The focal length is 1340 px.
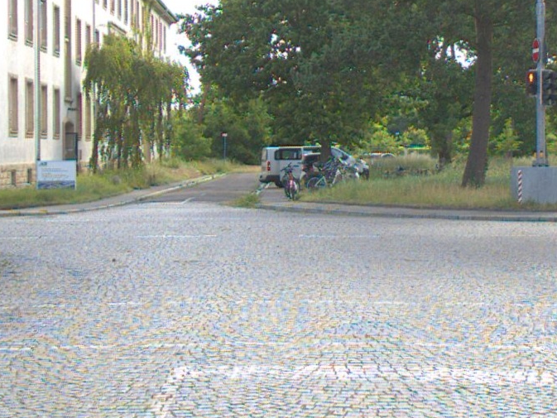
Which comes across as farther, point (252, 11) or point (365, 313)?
point (252, 11)

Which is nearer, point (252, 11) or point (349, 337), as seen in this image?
point (349, 337)

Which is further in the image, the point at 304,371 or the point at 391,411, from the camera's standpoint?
the point at 304,371

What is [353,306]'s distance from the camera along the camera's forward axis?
13.2 metres

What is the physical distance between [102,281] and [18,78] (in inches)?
1442

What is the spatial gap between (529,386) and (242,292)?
6047mm

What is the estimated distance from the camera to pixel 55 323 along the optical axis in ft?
40.8

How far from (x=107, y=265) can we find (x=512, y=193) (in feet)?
59.8

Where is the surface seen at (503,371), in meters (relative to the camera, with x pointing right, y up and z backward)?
(1.61, -1.11, -9.53)

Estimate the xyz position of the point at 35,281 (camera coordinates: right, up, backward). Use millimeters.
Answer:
(-2988, -840, -16779)

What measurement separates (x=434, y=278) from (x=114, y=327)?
554 cm

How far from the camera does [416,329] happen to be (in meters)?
11.5

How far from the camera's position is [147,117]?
6464 centimetres

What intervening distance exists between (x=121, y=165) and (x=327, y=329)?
55.7m

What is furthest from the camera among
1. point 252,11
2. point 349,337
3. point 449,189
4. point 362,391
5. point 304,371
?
point 252,11

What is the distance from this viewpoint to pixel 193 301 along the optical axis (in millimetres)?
13918

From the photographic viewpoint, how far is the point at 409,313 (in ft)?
41.9

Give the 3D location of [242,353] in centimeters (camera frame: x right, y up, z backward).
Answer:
(-26, -104, -1019)

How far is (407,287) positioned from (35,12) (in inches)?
1657

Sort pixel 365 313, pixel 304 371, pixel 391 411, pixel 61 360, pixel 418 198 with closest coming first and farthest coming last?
pixel 391 411 < pixel 304 371 < pixel 61 360 < pixel 365 313 < pixel 418 198

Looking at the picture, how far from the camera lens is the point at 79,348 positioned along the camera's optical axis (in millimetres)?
10753

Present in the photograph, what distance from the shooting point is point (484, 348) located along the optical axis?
1059 centimetres

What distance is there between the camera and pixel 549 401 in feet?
27.7
